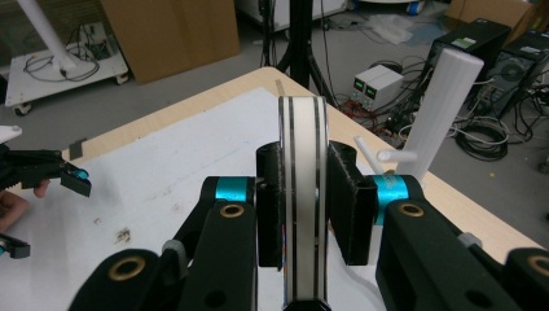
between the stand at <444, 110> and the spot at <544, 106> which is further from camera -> the spot at <544, 106>
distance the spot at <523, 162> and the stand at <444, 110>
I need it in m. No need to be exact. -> 1.5 m
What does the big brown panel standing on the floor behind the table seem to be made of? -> Cardboard, by the look of it.
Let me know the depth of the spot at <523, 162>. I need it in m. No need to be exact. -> 1.2 m
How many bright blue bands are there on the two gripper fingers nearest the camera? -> Two.
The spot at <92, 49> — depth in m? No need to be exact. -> 1.9 m
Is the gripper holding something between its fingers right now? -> Yes, it is holding a pale object with dark stripes along its edges.
